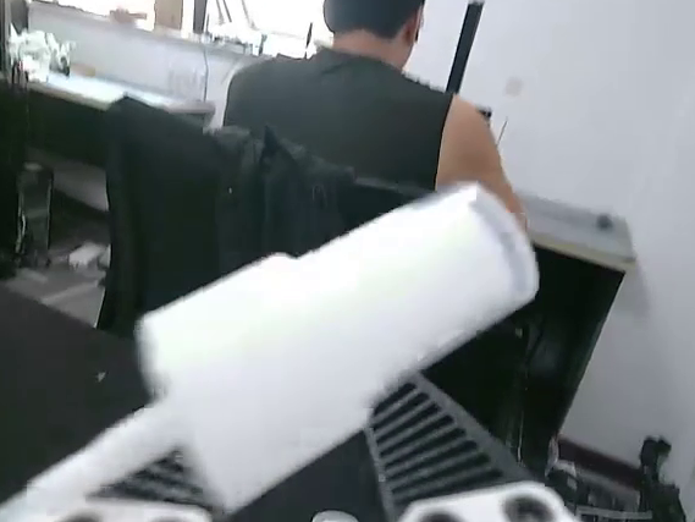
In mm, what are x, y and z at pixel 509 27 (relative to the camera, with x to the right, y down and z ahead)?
(533, -765, 1801)

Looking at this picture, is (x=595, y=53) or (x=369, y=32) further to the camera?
(x=595, y=53)

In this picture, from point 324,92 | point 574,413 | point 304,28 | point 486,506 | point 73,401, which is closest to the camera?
point 486,506

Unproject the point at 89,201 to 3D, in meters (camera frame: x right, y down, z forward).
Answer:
(-1.121, -0.261, 2.424)

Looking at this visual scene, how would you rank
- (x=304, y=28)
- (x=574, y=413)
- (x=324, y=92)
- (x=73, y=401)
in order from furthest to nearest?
(x=304, y=28) > (x=574, y=413) > (x=324, y=92) > (x=73, y=401)

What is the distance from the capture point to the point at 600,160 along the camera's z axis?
5.715 feet

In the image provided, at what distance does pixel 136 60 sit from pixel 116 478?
2.772 metres

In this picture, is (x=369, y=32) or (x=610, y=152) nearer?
(x=369, y=32)

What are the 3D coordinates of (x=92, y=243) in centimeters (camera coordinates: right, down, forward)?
(-102.5, -6.9, 224.0)

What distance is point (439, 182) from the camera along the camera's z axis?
2.667 feet

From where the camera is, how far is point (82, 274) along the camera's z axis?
6.590 ft

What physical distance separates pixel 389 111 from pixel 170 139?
30.8 centimetres

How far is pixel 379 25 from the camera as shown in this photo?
2.779 ft

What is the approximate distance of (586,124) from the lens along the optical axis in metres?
1.742

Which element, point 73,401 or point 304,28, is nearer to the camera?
point 73,401

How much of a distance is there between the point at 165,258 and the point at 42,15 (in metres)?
2.527

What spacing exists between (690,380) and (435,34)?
1.325 meters

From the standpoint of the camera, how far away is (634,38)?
5.410ft

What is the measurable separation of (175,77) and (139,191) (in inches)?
77.15

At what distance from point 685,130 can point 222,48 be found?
1.773m

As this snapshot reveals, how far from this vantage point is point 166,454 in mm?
93

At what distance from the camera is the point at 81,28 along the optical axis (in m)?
2.591

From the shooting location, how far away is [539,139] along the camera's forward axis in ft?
5.936
